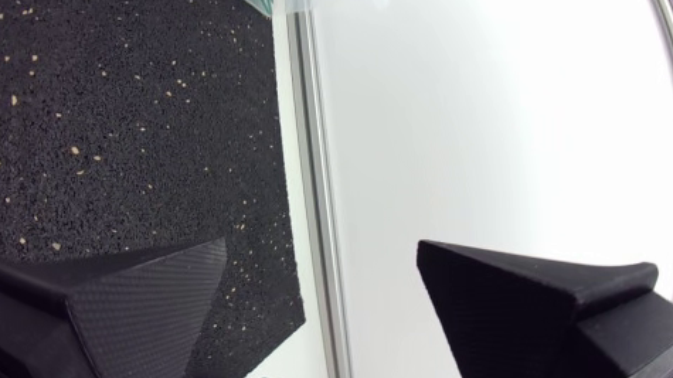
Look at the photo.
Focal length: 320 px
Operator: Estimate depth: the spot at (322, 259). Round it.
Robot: about 21 inches
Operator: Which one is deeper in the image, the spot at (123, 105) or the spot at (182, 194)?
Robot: the spot at (182, 194)
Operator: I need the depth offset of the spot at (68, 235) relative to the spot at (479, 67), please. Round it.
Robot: about -12 inches
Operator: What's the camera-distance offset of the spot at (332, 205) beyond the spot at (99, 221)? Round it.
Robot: about 15 inches
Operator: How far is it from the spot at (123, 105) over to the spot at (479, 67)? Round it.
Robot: about 20 inches
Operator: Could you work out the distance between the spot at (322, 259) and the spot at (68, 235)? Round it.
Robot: about 17 inches
